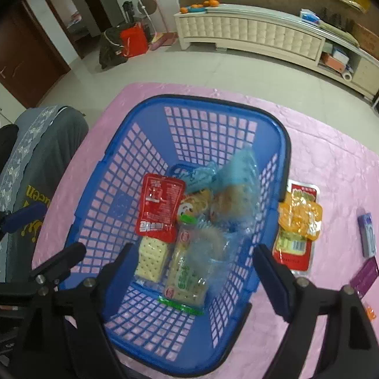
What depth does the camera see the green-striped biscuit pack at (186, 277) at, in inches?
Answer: Depth: 7.5 inches.
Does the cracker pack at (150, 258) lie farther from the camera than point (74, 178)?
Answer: No.
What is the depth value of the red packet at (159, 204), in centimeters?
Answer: Roughly 21.9 centimeters.
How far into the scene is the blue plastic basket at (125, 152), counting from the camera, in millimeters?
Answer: It's about 177 millimeters away.
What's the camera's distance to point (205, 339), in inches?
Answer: Somewhere near 4.9 inches.
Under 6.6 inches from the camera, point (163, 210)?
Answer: No.
